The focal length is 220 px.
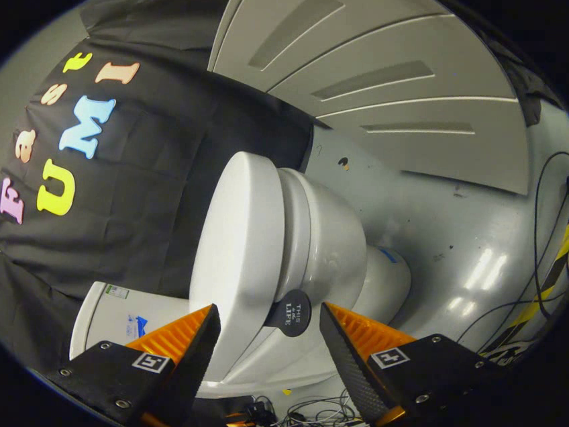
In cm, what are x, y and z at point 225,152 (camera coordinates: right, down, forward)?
(-28.0, -33.8, 99.9)

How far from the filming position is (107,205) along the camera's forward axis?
2.705 feet

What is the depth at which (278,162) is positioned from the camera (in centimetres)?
110.8

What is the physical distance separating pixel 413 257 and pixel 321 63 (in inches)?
20.34

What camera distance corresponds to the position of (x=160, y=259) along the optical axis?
0.969m

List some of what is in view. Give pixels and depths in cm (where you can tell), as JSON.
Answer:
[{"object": "yellow-and-black striped tape", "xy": [557, 263]}, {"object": "toilet lid", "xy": [239, 254]}, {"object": "tank", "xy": [132, 315], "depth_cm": 35.5}, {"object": "black cloth wall", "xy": [117, 194], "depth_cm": 83.7}]

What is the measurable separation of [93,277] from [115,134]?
2.912ft

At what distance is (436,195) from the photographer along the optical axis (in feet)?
1.574

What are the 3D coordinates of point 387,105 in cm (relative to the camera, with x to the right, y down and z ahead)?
(13.8, -16.3, 23.5)

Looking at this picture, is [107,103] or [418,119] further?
[107,103]

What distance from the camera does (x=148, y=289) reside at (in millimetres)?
961

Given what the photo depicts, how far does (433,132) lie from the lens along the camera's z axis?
0.233 meters

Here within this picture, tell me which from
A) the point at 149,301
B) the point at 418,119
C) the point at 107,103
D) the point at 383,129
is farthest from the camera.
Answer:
the point at 107,103

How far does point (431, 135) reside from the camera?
24.7cm

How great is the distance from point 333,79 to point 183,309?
60.0 centimetres

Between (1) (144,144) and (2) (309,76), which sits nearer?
(2) (309,76)

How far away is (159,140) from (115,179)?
30.9 centimetres

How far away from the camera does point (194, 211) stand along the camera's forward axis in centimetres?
99.4
